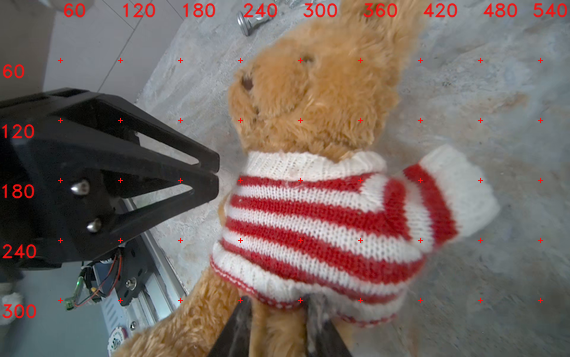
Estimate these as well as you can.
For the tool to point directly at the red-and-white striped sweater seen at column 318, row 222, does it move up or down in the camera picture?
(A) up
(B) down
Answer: (A)
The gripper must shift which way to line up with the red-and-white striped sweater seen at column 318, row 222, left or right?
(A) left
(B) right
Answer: (B)
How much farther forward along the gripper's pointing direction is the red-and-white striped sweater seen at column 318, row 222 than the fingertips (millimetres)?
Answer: 16 mm.
